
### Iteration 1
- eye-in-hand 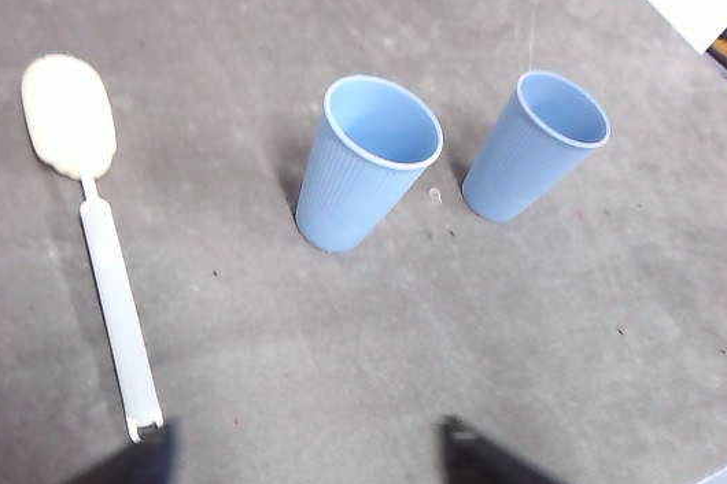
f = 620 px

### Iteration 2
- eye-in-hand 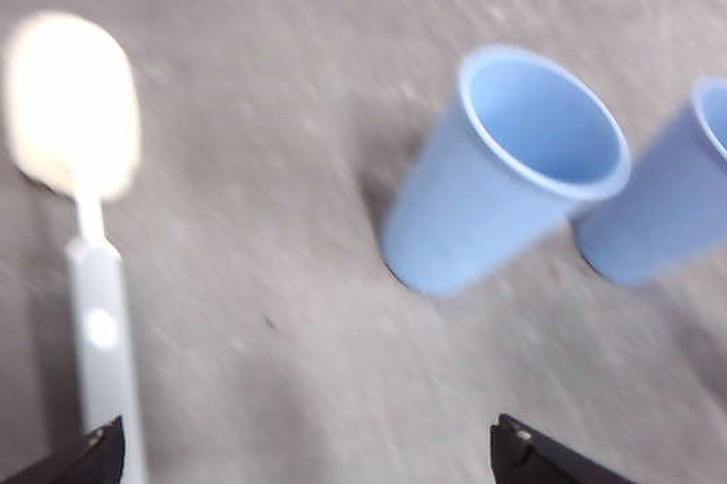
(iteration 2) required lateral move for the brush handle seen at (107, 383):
left
